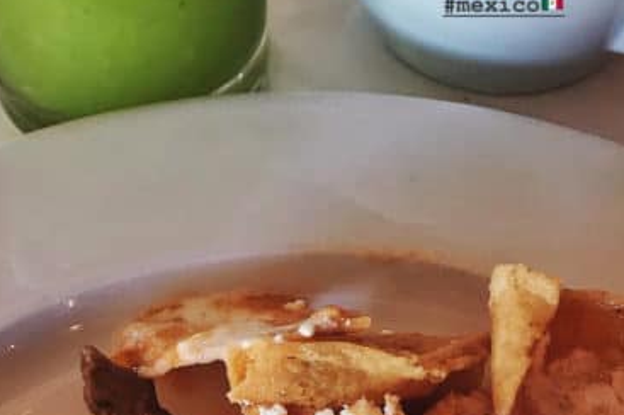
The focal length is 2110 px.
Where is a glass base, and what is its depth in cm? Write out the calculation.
Pixel: (46, 119)
Edges: (9, 113), (264, 75)
Apparent size = √((264 - 9)² + (113 - 75)²) = 258 px
Actual size ≈ 4.9 cm
Distance from the camera = focal length · actual size / apparent size = 2110 · 4.9 / 258 = 40.1 cm
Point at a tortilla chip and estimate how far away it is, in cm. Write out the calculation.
Pixel: (347, 369)
Edges: (232, 380), (483, 356)
Apparent size = √((483 - 232)² + (380 - 356)²) = 252 px
Actual size ≈ 4.1 cm
Distance from the camera = focal length · actual size / apparent size = 2110 · 4.1 / 252 = 34.3 cm
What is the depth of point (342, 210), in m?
0.374
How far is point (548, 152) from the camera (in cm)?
37.5
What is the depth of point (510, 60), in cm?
38.9
